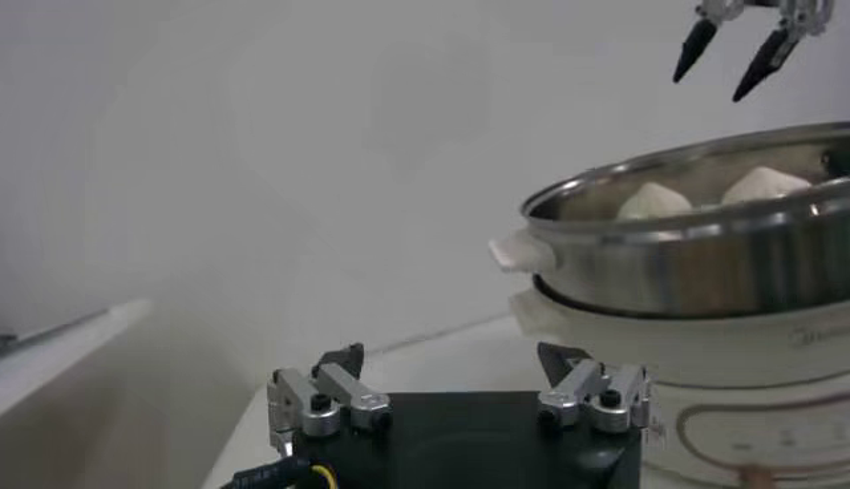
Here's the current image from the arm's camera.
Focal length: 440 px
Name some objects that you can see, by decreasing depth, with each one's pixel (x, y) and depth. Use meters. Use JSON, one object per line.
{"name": "white electric cooker", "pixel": [772, 392], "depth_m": 0.281}
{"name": "stainless steel steamer pot", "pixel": [793, 251], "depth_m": 0.257}

